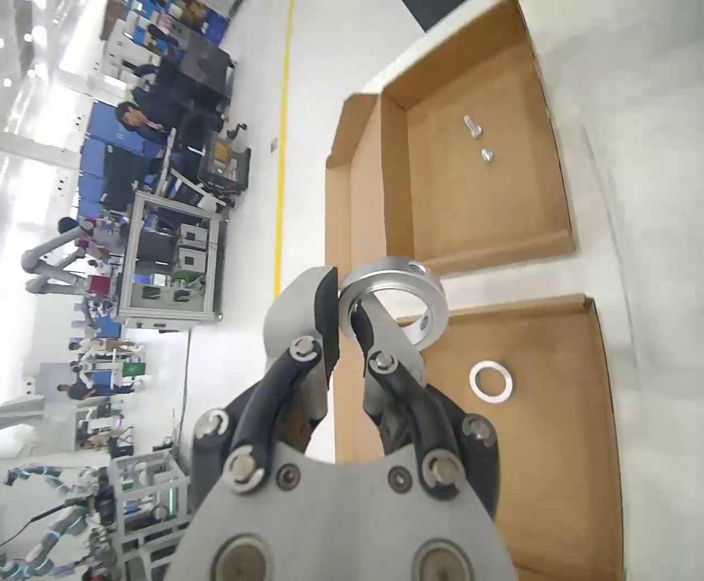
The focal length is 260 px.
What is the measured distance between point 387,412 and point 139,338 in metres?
7.317

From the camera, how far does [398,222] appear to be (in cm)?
41.6

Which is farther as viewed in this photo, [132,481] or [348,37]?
[132,481]

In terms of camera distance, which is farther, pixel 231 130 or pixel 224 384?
pixel 231 130

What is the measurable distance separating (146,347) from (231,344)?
4.238m

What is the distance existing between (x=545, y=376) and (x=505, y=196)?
0.226m

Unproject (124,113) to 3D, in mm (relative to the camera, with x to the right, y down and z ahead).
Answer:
(-2295, -1892, 2563)

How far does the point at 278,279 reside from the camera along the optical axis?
7.146 feet

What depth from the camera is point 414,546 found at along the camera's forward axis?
0.161 feet

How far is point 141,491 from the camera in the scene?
266.7 cm

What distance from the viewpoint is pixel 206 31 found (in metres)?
4.307

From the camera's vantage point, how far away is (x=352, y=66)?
1778 mm

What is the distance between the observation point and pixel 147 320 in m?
2.592

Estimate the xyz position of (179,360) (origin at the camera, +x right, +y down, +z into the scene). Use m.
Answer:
(-2.550, 1.030, 4.027)

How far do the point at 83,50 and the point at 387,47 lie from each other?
629.4 cm

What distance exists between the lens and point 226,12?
425.9cm

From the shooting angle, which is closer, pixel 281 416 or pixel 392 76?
pixel 281 416

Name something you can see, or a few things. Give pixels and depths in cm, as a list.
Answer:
- silver metal collar [393, 300]: 45.4 cm
